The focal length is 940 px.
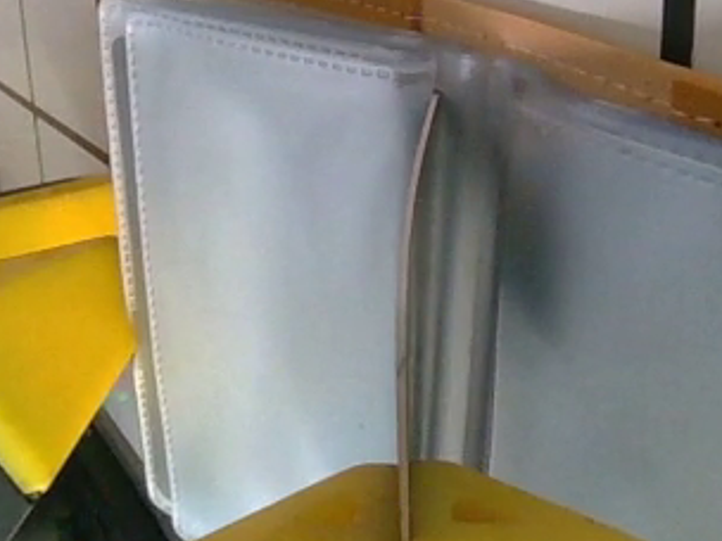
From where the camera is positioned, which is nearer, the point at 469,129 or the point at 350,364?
the point at 469,129

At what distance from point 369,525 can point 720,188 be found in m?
0.04

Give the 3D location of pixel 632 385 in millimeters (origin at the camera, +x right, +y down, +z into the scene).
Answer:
(28, 12, 98)

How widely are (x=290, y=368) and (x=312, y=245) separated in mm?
22

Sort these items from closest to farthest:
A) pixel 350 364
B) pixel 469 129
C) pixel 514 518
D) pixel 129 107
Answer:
pixel 514 518 < pixel 469 129 < pixel 350 364 < pixel 129 107

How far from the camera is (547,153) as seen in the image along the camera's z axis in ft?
0.33

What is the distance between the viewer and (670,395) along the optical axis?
0.09 meters

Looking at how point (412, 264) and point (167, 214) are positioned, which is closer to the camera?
point (412, 264)

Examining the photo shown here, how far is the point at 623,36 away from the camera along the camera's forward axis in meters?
0.09

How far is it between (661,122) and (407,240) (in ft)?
0.11

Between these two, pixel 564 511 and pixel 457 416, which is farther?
pixel 457 416

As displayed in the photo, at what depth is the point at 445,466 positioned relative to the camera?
90mm

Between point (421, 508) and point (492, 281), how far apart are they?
37mm

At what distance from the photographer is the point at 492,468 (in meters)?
0.12

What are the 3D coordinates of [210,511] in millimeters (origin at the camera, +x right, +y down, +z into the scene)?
(-26, 42, 170)

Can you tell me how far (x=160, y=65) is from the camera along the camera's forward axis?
141 millimetres

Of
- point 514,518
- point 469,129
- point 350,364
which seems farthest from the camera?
point 350,364

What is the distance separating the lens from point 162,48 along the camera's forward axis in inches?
5.50

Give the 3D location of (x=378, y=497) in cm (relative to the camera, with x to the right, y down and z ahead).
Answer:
(0.2, 1.9, 8.4)

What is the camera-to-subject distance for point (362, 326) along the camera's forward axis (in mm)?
124

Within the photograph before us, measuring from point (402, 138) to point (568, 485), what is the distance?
0.04 m

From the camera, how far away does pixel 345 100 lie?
4.50 inches
